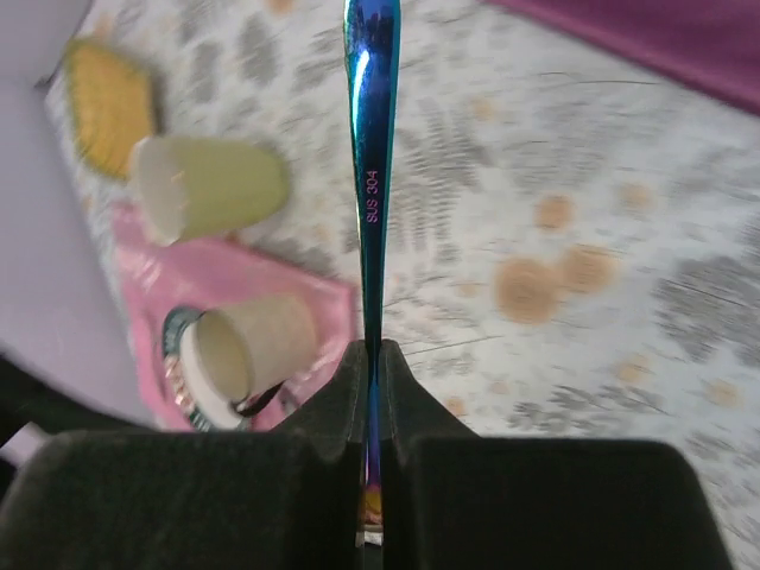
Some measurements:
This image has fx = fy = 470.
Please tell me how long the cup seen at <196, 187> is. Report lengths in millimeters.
129 mm
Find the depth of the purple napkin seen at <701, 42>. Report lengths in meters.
0.216 m
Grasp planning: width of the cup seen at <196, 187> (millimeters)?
77 mm
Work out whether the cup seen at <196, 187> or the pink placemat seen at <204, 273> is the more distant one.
The pink placemat
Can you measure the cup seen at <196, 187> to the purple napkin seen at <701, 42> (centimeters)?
32.2 cm
